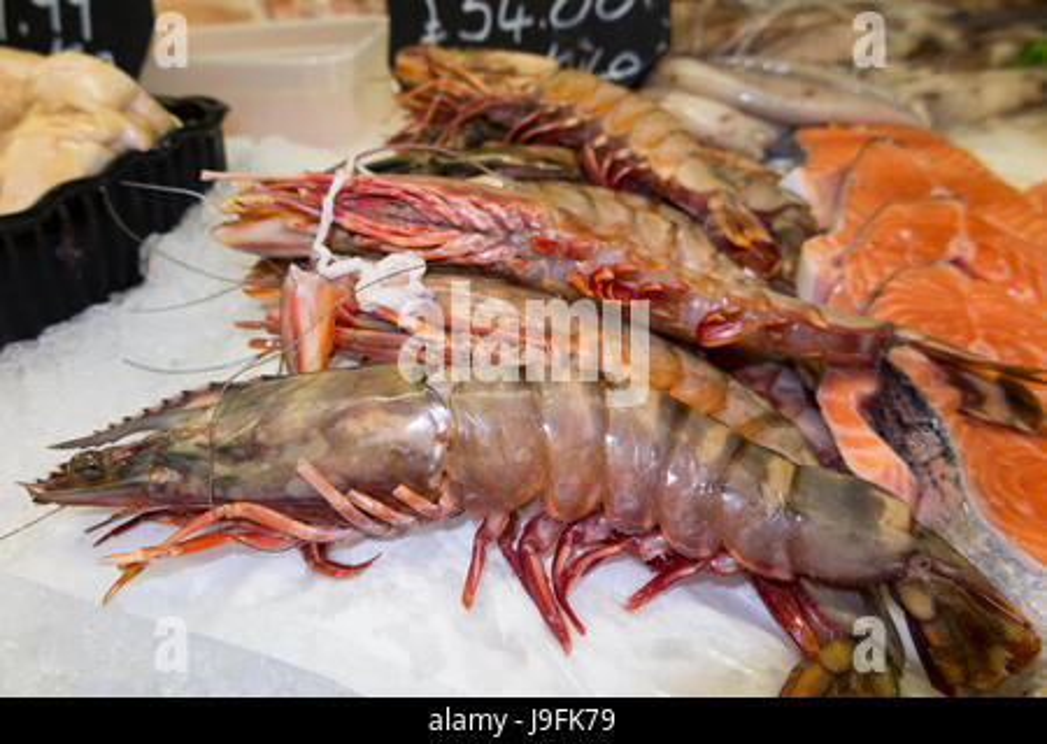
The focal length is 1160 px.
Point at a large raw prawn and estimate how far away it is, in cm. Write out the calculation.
Pixel: (559, 470)
Edges: (70, 442), (1027, 624)
Apparent size = √((1027 − 70)² + (624 − 442)²) = 974 px
Real size ≈ 25.0 cm
Distance from the camera = focal length × real size ÷ apparent size = 1160 × 25.0 ÷ 974 = 29.8 cm
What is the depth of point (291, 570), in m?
0.30
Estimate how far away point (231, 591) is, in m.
0.29
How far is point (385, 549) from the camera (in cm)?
31.0
